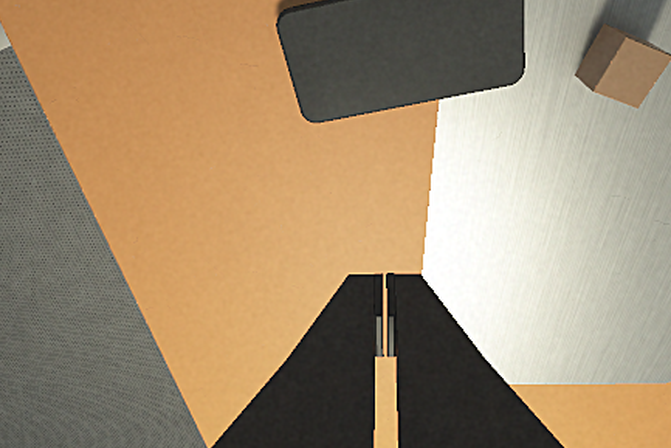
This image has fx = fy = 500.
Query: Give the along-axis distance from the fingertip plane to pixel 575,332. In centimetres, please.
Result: 24.2 centimetres
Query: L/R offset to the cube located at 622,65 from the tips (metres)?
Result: 0.140 metres to the right
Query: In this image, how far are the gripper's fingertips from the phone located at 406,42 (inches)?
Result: 9.1 inches
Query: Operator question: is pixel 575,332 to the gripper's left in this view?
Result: no
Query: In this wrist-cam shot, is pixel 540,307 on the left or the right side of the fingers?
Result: right
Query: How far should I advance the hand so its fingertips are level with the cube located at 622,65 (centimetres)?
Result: 21.0 centimetres
